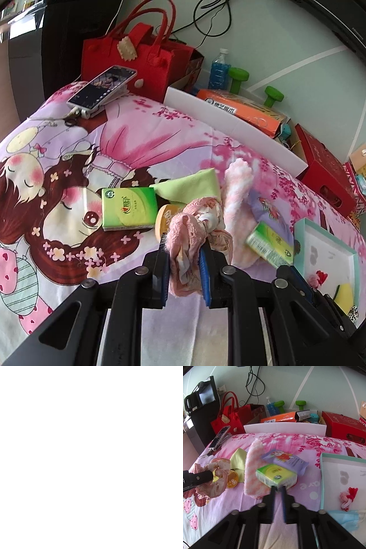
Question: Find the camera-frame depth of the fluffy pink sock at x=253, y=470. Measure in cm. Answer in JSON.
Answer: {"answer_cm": 18.0}

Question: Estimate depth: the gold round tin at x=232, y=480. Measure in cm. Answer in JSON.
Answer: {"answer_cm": 19.1}

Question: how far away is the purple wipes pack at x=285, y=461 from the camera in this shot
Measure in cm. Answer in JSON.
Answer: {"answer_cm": 17.8}

